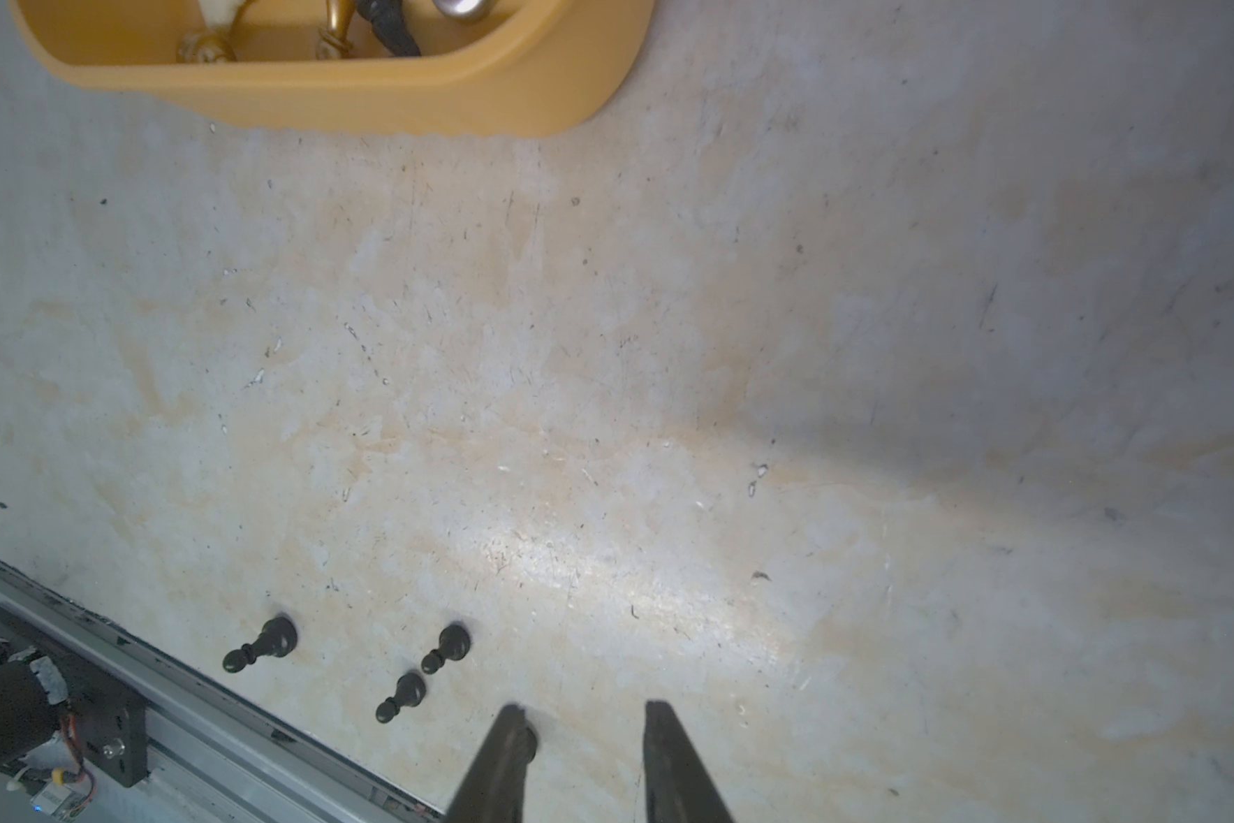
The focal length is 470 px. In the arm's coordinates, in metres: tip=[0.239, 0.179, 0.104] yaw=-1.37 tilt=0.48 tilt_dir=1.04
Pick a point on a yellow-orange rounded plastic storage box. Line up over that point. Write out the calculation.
Yellow-orange rounded plastic storage box: at (518, 74)
Where the gripper would land: (678, 543)
Error right in the picture ≈ -0.035 m
Error up in the picture ≈ 0.132 m
Picture right, in the arm's axes = (cos(yaw), sin(yaw)) = (cos(-1.37), sin(-1.37)) = (0.199, -0.980)
Picture up, in the arm's axes = (-sin(yaw), cos(yaw)) = (0.980, 0.199)
Move = error right * picture right + error up * picture up = -0.035 * (0.199, -0.980) + 0.132 * (0.980, 0.199) = (0.122, 0.061) m
Target = tip + move = (0.239, 0.179) + (0.122, 0.061) = (0.361, 0.240) m
Distance to move = sqrt(0.122^2 + 0.061^2) = 0.136 m
Lined up to begin with (within 0.02 m)? 0.136 >= 0.02, so no
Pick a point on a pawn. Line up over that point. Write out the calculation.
Pawn: at (452, 644)
Where the gripper would land: (678, 543)
Error right in the picture ≈ -0.101 m
Error up in the picture ≈ -0.058 m
Picture right, in the arm's axes = (cos(yaw), sin(yaw)) = (cos(-1.37), sin(-1.37)) = (0.199, -0.980)
Picture up, in the arm's axes = (-sin(yaw), cos(yaw)) = (0.980, 0.199)
Move = error right * picture right + error up * picture up = -0.101 * (0.199, -0.980) + (-0.058) * (0.980, 0.199) = (-0.077, 0.087) m
Target = tip + move = (0.239, 0.179) + (-0.077, 0.087) = (0.162, 0.266) m
Distance to move = sqrt((-0.077)^2 + 0.087^2) = 0.116 m
Lined up to begin with (within 0.02 m)? 0.116 >= 0.02, so no
